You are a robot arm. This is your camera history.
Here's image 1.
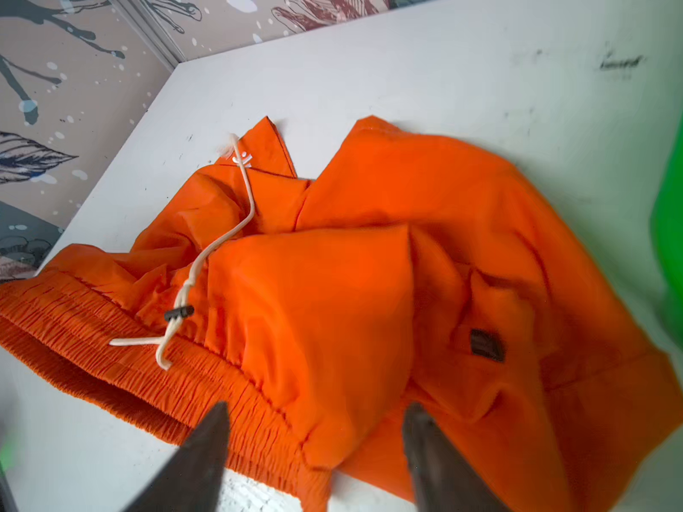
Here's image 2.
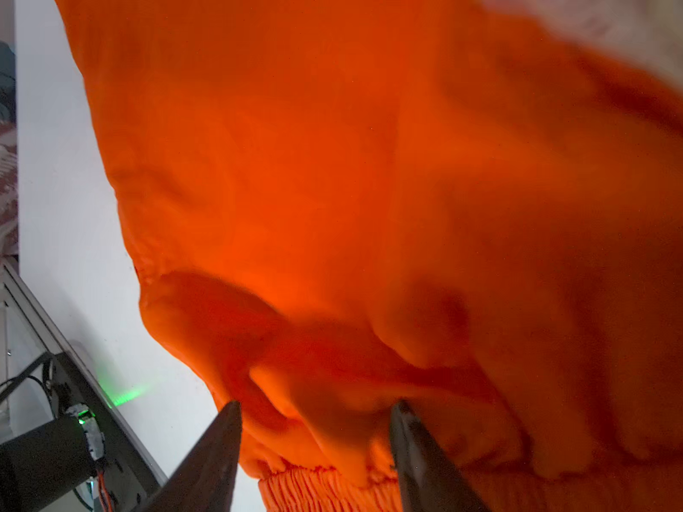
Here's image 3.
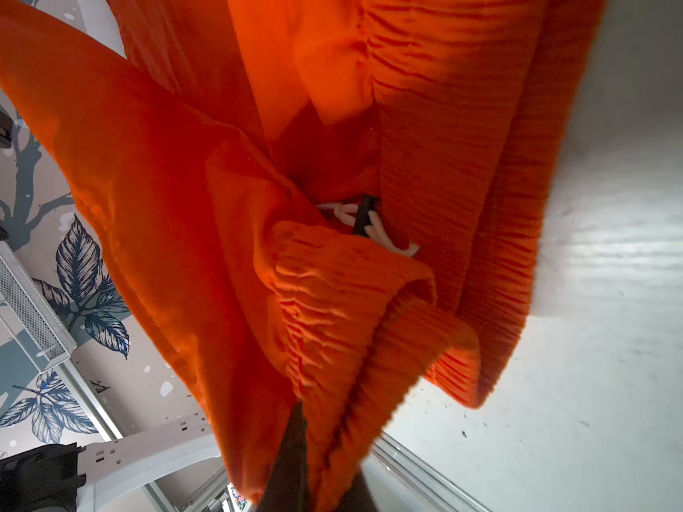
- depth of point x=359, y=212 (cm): 14.2
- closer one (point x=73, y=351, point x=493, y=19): point x=493, y=19
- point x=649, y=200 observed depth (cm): 8.6
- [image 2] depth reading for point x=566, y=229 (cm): 8.3
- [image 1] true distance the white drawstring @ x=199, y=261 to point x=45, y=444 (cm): 30.7
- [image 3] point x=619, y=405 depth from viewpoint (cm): 12.1
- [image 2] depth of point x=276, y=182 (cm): 12.6
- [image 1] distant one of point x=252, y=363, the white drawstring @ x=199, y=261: white drawstring @ x=199, y=261
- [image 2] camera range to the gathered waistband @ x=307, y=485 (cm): 11.8
